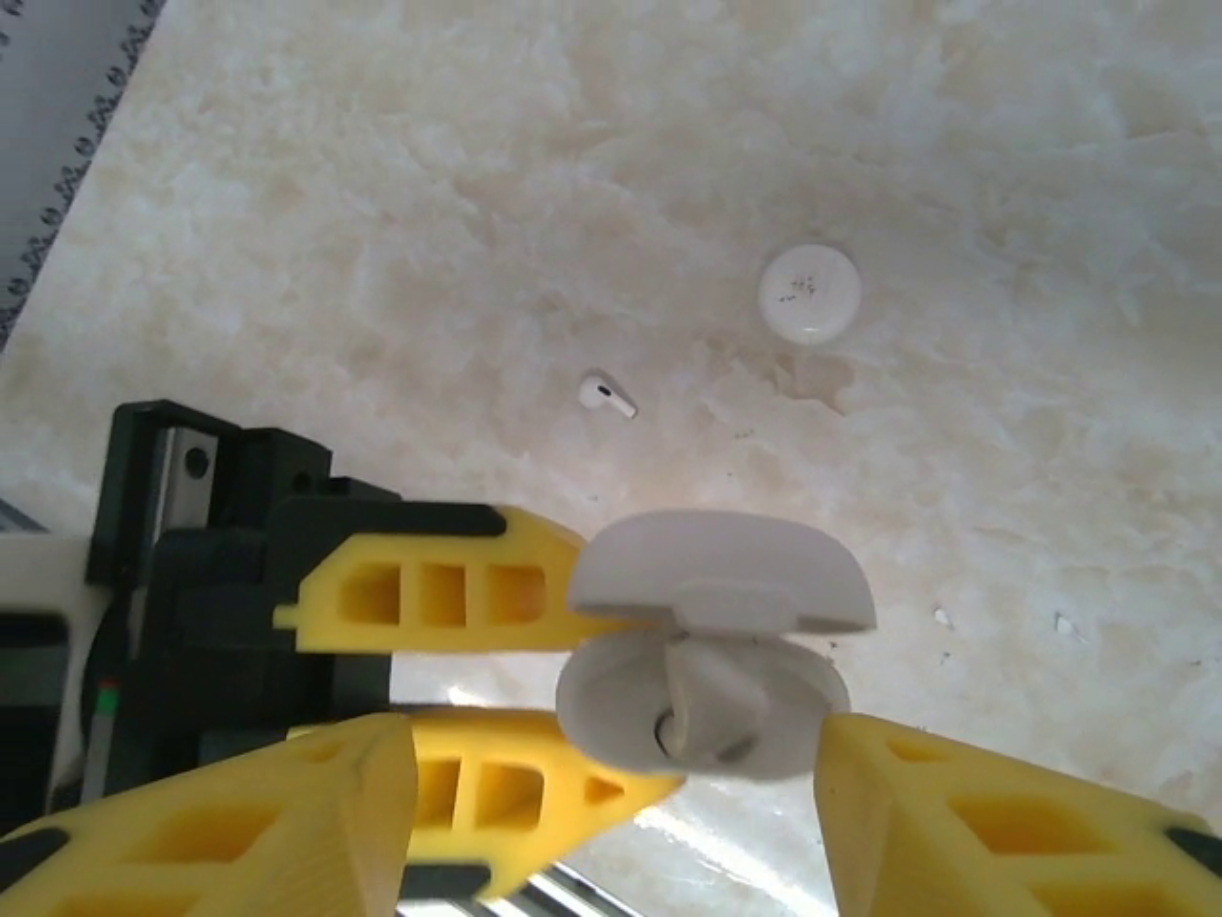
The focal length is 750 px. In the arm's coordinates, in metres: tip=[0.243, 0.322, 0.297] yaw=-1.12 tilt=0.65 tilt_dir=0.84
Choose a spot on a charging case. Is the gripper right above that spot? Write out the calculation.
Charging case: at (785, 723)
Spot straight below the gripper: (649, 723)
Gap right in the image ≈ 0.020 m
Gap up in the image ≈ -0.001 m
Image right, in the arm's axes = (cos(yaw), sin(yaw)) = (cos(-1.12), sin(-1.12)) = (0.436, -0.900)
Image up, in the arm's axes = (-sin(yaw), cos(yaw)) = (0.900, 0.436)
Move = gap right · image right + gap up · image up = 0.020 · (0.436, -0.900) + (-0.001) · (0.900, 0.436) = (0.008, -0.018) m
Goal = tip + move = (0.243, 0.322) + (0.008, -0.018) = (0.251, 0.304) m
Length of the move = √(0.008² + (-0.018)²) = 0.01970 m
Lined up (within 0.02 m)? 0.01970 < 0.02, so yes
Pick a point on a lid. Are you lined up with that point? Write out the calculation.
Lid: at (726, 574)
Spot straight below the gripper: (649, 723)
Gap right in the image ≈ 0.013 m
Gap up in the image ≈ 0.022 m
Image right, in the arm's axes = (cos(yaw), sin(yaw)) = (cos(-1.12), sin(-1.12)) = (0.436, -0.900)
Image up, in the arm's axes = (-sin(yaw), cos(yaw)) = (0.900, 0.436)
Move = gap right · image right + gap up · image up = 0.013 · (0.436, -0.900) + 0.022 · (0.900, 0.436) = (0.025, -0.002) m
Goal = tip + move = (0.243, 0.322) + (0.025, -0.002) = (0.268, 0.320) m
Length of the move = √(0.025² + (-0.002)²) = 0.025 m
Lined up (within 0.02 m)? 0.025 ≥ 0.02, so no
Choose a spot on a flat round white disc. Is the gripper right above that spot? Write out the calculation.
Flat round white disc: at (810, 295)
Spot straight below the gripper: (649, 723)
Gap right in the image ≈ 0.024 m
Gap up in the image ≈ 0.156 m
Image right, in the arm's axes = (cos(yaw), sin(yaw)) = (cos(-1.12), sin(-1.12)) = (0.436, -0.900)
Image up, in the arm's axes = (-sin(yaw), cos(yaw)) = (0.900, 0.436)
Move = gap right · image right + gap up · image up = 0.024 · (0.436, -0.900) + 0.156 · (0.900, 0.436) = (0.151, 0.046) m
Goal = tip + move = (0.243, 0.322) + (0.151, 0.046) = (0.394, 0.368) m
Length of the move = √(0.151² + 0.046²) = 0.158 m
Lined up (within 0.02 m)? 0.158 ≥ 0.02, so no
